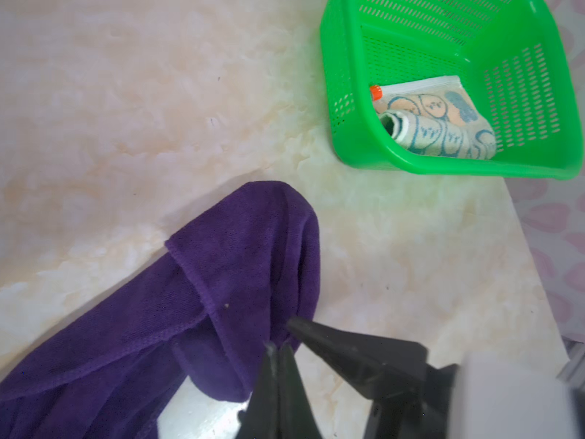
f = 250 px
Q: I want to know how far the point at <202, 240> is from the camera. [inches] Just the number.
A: 7.8
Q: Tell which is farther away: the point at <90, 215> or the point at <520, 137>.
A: point at <520, 137>
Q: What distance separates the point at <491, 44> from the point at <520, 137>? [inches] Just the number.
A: 5.8
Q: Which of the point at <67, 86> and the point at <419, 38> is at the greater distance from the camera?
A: point at <419, 38>
